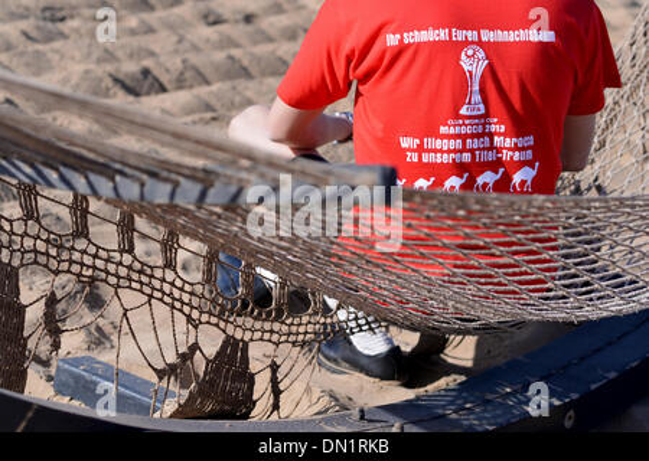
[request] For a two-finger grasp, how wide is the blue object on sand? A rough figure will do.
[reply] 12 centimeters
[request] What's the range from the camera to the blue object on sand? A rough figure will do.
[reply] 358 centimeters
